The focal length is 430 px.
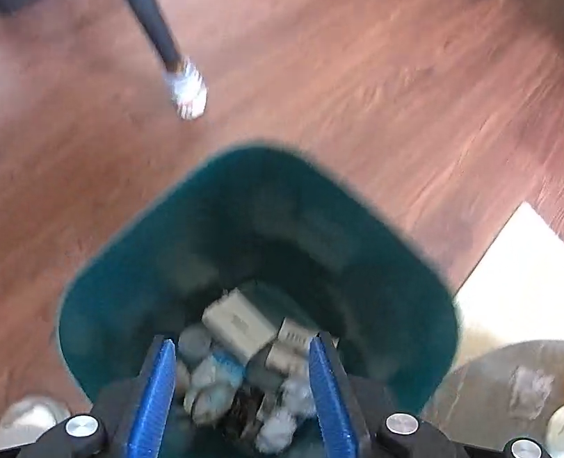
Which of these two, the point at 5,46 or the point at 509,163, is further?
the point at 5,46

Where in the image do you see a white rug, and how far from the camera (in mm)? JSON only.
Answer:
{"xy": [556, 278], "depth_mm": 577}

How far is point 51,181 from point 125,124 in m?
0.15

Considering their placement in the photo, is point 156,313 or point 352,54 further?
point 352,54

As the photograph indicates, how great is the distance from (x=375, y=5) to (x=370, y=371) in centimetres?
74.7

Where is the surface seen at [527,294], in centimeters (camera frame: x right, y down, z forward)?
(37.3, 9.6, 56.4)

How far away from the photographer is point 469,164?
65.5cm

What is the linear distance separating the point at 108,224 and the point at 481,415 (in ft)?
1.76

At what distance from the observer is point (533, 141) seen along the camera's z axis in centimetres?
68.9

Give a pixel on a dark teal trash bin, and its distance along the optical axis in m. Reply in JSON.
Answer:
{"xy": [130, 293], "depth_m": 0.336}

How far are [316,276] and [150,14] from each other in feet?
1.25

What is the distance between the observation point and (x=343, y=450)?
7.7 centimetres

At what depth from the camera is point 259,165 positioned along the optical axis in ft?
1.05

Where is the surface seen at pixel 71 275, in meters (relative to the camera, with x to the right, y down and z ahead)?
(-0.292, 0.065, 0.542)

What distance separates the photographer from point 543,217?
2.049ft

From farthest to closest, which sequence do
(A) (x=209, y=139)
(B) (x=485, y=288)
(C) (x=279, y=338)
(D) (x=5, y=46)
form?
1. (D) (x=5, y=46)
2. (A) (x=209, y=139)
3. (B) (x=485, y=288)
4. (C) (x=279, y=338)

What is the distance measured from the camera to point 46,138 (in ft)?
2.07

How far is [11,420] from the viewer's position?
42.8cm

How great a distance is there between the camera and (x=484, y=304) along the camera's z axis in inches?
21.82
